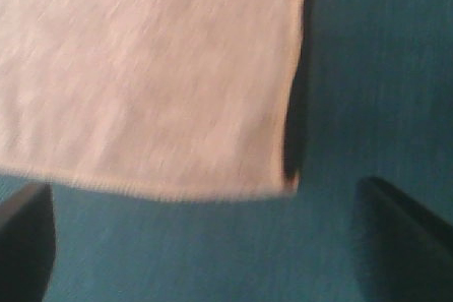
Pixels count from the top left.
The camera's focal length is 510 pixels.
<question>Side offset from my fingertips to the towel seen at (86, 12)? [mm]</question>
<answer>46 millimeters to the left</answer>
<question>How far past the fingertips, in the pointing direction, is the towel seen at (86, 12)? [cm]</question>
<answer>approximately 11.5 centimeters</answer>
